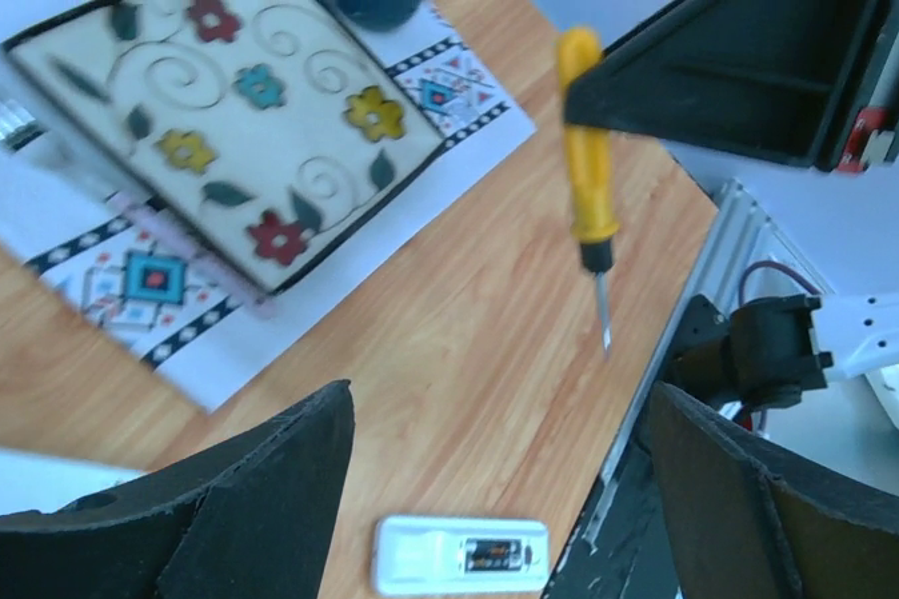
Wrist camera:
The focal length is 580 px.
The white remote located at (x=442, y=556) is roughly 4.8 centimeters across.
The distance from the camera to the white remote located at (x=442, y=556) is 38.2 centimeters.
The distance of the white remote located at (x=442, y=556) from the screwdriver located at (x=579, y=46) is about 32.0 centimeters.
